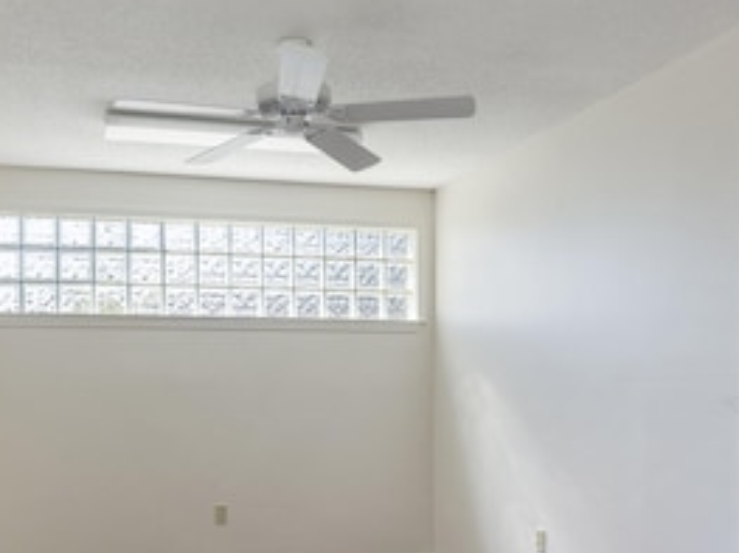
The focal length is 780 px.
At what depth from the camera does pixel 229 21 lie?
109 inches

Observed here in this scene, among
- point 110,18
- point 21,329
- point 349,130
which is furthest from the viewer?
point 21,329

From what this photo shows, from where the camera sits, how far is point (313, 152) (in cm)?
424

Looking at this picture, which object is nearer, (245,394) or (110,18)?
(110,18)

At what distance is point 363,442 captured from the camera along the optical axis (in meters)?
5.00

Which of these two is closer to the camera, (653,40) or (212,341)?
(653,40)

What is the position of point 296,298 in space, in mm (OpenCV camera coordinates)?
(-494, 163, 5055)

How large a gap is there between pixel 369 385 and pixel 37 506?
7.12 feet

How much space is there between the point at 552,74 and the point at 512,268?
50.4 inches

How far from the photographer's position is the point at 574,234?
3918mm

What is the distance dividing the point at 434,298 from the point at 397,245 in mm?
441

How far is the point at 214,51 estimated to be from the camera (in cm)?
302

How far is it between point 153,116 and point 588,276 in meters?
2.08

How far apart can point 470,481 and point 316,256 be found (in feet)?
5.65

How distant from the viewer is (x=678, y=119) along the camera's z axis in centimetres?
332

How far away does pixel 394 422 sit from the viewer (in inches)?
201

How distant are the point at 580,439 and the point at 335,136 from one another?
1856 mm

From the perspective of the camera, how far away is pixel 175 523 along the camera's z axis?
4.51 meters

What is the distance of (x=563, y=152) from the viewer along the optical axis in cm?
405

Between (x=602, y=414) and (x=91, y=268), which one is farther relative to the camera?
(x=91, y=268)

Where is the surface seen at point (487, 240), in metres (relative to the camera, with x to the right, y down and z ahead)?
(0.66, -0.19, 4.72)

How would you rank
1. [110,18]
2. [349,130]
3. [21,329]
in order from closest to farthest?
[110,18]
[349,130]
[21,329]

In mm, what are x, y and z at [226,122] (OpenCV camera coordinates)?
(-579, -593, 3119)
